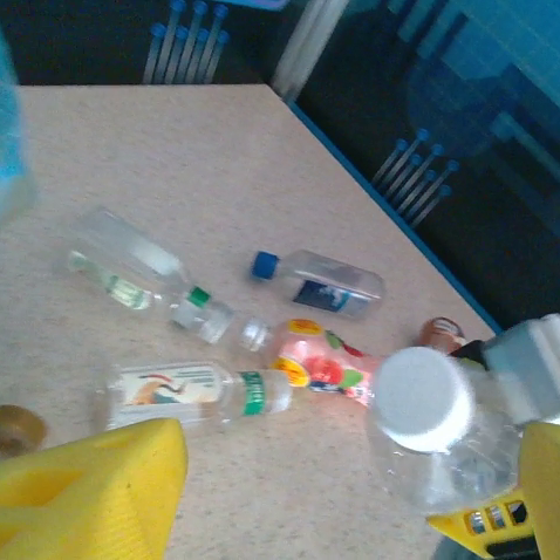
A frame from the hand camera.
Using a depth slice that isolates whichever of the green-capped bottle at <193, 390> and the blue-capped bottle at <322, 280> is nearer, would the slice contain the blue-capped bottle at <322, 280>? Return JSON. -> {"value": "no"}
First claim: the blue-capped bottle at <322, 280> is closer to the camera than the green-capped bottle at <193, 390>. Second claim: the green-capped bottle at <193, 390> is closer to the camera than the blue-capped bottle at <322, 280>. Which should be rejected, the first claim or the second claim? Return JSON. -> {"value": "the first claim"}
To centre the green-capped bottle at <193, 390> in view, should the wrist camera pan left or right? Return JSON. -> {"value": "left"}
